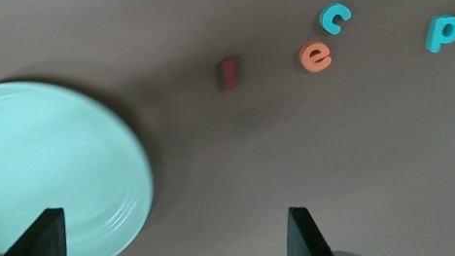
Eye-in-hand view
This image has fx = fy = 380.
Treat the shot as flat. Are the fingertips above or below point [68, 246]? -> Above.
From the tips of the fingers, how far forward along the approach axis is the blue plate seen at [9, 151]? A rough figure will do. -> About 16 cm.
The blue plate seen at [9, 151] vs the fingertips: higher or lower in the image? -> Higher.
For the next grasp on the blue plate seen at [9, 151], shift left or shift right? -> Left.
